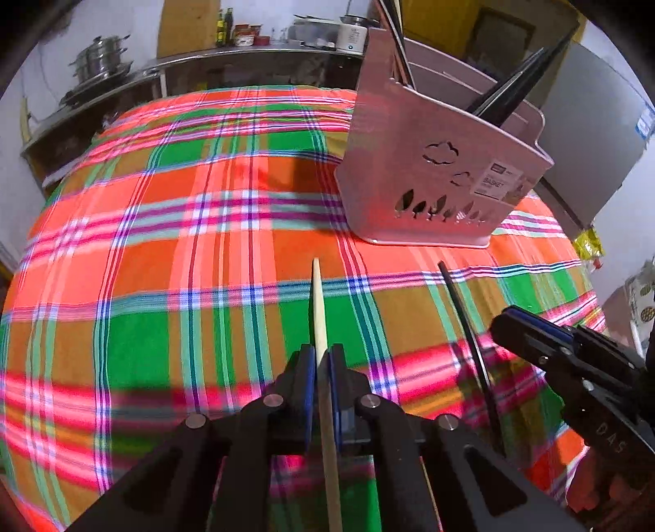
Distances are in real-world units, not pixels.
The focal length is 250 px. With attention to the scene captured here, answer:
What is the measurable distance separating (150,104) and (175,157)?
12.65 inches

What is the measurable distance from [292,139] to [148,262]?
17.7 centimetres

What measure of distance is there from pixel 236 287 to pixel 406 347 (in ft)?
0.342

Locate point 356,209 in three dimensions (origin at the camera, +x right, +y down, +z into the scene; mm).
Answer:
(23, -54, 173)

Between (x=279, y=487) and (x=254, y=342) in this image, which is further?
(x=254, y=342)

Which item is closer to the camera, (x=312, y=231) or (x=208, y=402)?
(x=208, y=402)

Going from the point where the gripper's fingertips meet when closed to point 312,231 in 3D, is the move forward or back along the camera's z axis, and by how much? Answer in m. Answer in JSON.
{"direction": "forward", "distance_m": 0.039}

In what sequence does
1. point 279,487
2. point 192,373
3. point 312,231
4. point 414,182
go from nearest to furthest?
point 279,487
point 192,373
point 414,182
point 312,231

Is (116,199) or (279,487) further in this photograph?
(116,199)

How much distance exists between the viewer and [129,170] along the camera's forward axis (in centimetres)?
17.1

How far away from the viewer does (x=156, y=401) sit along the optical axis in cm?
9.9

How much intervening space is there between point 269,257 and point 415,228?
0.107 meters

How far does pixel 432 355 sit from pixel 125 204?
256 mm

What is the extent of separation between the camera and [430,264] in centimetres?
17.7

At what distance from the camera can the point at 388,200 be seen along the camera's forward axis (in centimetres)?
15.1

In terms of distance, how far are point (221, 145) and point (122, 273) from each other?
0.153 m

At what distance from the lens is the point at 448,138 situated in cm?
10.7

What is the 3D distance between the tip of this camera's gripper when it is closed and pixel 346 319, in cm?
2.4

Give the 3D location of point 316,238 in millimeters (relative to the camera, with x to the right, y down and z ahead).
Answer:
(-5, -32, 167)

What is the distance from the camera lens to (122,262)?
128 millimetres

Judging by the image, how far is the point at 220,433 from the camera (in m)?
0.067

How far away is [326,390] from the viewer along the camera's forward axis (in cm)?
10.3

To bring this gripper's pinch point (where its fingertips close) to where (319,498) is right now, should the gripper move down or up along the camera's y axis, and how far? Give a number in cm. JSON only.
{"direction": "down", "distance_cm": 6.9}

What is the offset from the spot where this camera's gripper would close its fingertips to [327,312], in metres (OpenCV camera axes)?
(0.002, -0.020, 0.012)

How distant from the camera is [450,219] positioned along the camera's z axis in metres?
0.171

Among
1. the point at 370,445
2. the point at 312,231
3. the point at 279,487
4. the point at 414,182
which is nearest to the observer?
the point at 370,445

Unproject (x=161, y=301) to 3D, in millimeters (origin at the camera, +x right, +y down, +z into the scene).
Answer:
(-93, 9, 123)
